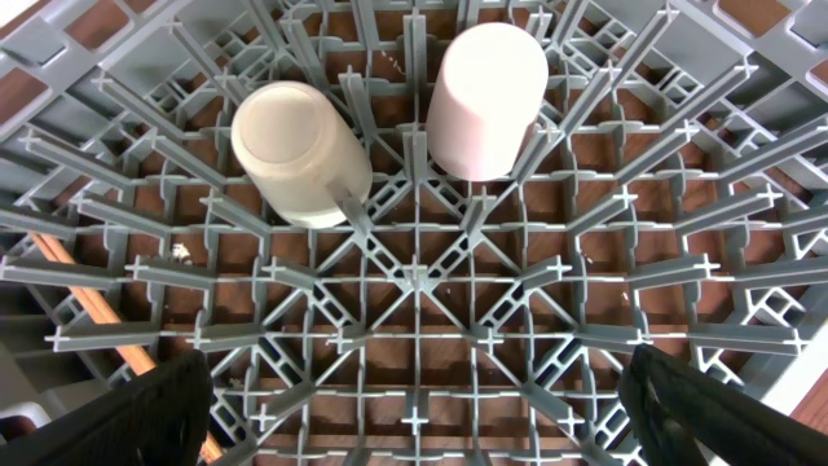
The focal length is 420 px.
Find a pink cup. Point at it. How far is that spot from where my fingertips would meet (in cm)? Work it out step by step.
Where the fingertips would meet: pixel (409, 385), depth ≈ 9.5 cm
Pink cup: pixel (489, 86), depth ≈ 22.6 cm
Forward = object depth − fingertip depth = 22.6 − 9.5 = 13.1 cm
Right of the fingertips ≈ 4.3 cm
Down from the fingertips ≈ -11.3 cm
Total distance = √(forward² + right² + down²) = √(13.1² + 4.3² + (-11.3)²) = 17.8 cm
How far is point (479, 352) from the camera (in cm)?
29.2
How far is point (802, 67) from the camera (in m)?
0.26
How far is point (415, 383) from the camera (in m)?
0.29
